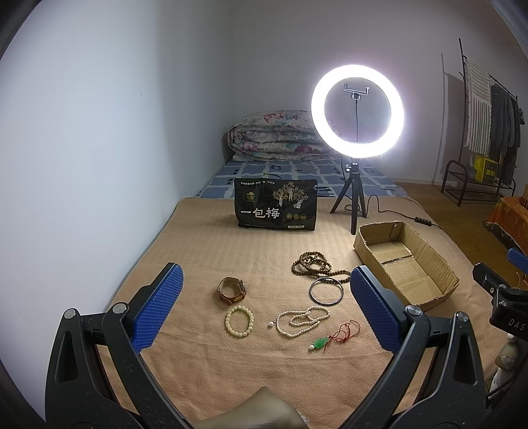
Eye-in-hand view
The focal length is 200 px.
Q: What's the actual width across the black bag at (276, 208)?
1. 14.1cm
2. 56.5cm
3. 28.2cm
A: 1.
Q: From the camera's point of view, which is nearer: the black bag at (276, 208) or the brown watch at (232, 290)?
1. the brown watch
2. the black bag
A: 1.
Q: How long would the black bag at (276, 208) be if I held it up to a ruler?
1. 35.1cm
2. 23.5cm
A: 2.
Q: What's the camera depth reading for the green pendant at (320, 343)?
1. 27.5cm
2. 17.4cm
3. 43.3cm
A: 1.
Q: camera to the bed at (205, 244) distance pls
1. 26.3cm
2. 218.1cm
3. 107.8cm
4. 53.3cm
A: 4.
